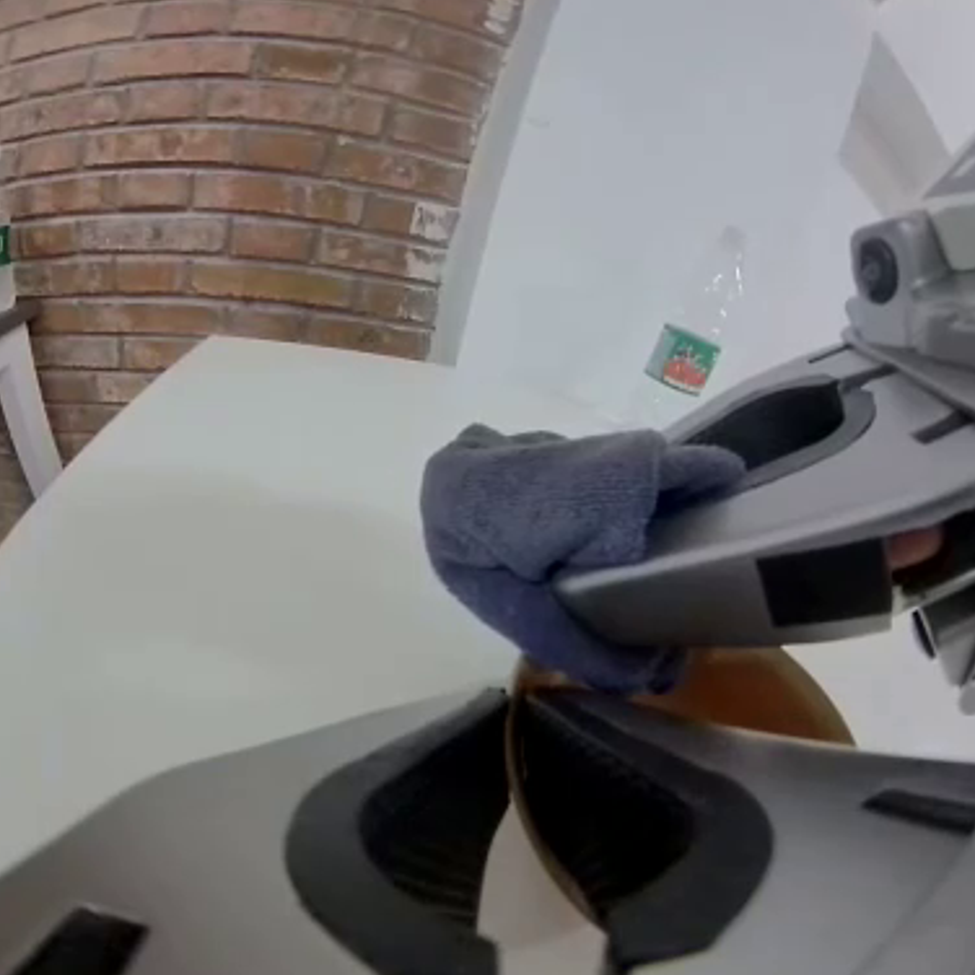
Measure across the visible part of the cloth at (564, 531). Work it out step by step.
Real size ≈ 5.4 cm
Endpoints: (526, 652), (594, 437)
Size in pixels = √((594 - 526)² + (652 - 437)²) = 225 px
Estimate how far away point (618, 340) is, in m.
0.421
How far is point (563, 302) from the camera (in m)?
0.384
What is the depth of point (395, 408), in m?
0.300
